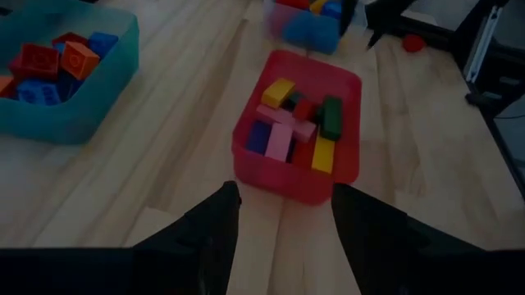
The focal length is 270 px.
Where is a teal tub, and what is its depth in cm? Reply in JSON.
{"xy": [64, 123], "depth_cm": 25.2}
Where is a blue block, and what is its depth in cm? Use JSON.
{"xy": [102, 41], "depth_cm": 34.3}
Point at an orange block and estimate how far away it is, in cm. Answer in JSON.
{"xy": [79, 61], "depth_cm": 30.4}
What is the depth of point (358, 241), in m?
0.084
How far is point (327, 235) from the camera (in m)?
0.279
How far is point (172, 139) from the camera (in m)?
0.316
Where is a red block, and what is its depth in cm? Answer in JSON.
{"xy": [38, 61], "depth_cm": 29.3}
